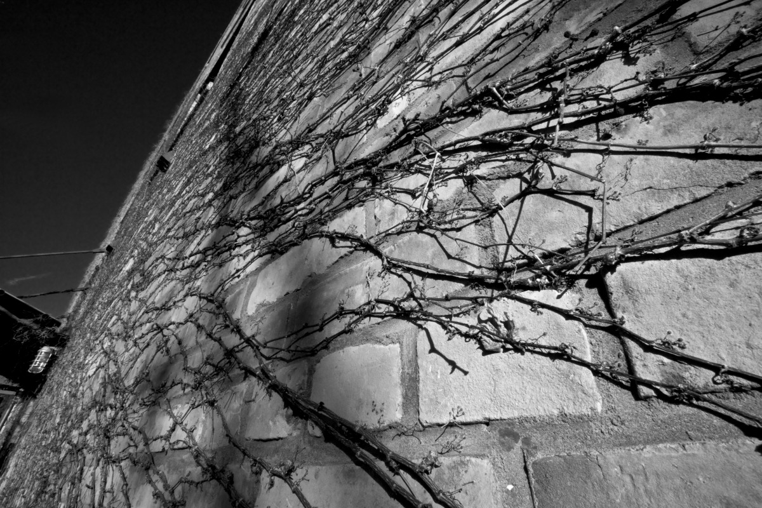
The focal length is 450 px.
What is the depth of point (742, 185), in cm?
43.4
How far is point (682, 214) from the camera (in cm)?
45.8
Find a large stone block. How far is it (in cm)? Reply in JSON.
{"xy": [506, 371], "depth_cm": 51.9}
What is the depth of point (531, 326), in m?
0.521
